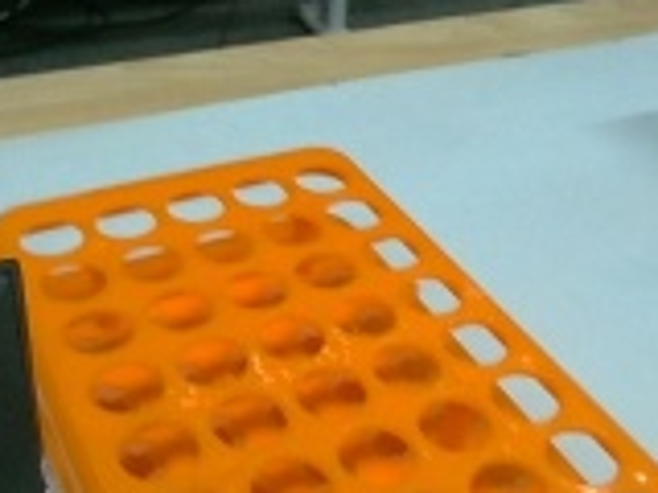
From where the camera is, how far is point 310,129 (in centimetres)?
42.9

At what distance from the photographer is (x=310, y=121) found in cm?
43.4

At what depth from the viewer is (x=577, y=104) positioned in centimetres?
47.3

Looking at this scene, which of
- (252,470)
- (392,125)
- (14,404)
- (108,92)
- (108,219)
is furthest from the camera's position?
(108,92)

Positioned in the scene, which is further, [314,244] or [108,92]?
[108,92]

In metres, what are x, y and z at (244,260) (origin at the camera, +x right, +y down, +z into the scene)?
(-0.025, 0.004, 0.267)

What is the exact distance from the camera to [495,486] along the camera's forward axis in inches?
8.19

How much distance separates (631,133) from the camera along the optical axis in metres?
0.450

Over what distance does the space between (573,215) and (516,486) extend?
200 millimetres

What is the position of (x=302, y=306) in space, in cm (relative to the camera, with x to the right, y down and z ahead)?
(-0.7, 1.7, 25.0)

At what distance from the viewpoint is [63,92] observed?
481 millimetres

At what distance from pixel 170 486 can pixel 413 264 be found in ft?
0.346

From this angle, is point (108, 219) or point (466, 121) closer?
point (108, 219)

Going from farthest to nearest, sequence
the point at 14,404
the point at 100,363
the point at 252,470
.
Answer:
1. the point at 100,363
2. the point at 252,470
3. the point at 14,404

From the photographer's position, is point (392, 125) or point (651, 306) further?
point (392, 125)

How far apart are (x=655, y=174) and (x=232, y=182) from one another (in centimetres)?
22.4

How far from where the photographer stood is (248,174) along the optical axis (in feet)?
0.992

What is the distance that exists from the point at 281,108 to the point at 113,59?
1.486 m

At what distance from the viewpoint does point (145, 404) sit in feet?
0.728

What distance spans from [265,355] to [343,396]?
0.076ft

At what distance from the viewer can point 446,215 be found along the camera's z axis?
0.378m

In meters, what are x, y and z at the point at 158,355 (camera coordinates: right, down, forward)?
(-0.043, 0.028, 0.231)

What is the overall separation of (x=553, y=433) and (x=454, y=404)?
2.6cm
